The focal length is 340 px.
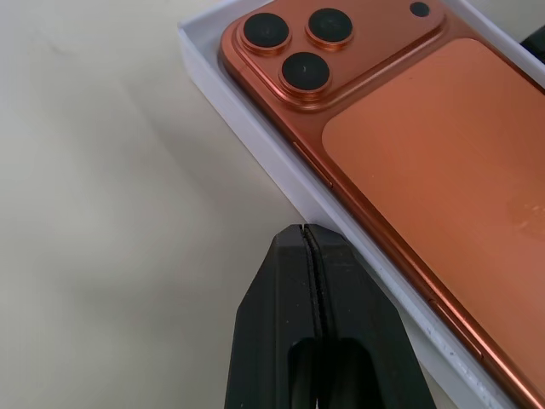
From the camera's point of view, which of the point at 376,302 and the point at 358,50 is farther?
the point at 358,50

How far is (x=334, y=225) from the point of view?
0.088 metres

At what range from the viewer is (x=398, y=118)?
93mm

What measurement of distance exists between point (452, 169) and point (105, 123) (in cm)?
10.5

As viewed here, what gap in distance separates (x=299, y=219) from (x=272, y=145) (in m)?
0.026

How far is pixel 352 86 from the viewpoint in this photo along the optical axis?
0.313ft

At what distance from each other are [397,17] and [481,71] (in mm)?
31

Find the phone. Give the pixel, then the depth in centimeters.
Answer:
[426, 170], 8.8 centimeters

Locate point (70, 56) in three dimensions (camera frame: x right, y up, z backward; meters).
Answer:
(-0.071, 0.053, -0.117)

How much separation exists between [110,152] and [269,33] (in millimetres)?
61

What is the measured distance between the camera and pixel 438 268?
0.262ft

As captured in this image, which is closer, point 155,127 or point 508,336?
point 508,336

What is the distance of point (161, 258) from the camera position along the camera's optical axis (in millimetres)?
95

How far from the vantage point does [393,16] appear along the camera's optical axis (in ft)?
0.343

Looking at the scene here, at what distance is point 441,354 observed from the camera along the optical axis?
7.9cm

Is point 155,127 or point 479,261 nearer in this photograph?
point 479,261

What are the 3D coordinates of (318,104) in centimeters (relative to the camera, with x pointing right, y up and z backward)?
(1.3, 2.8, -9.3)

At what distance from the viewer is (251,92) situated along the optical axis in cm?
9.5
